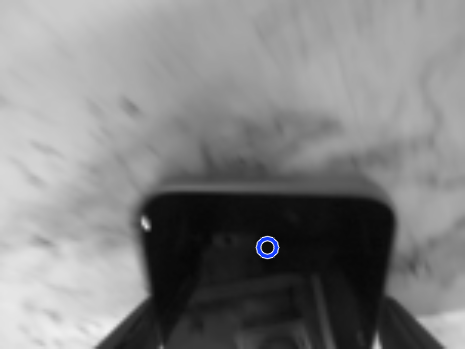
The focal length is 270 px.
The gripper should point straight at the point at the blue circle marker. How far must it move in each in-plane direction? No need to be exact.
0in to the right, 1in up
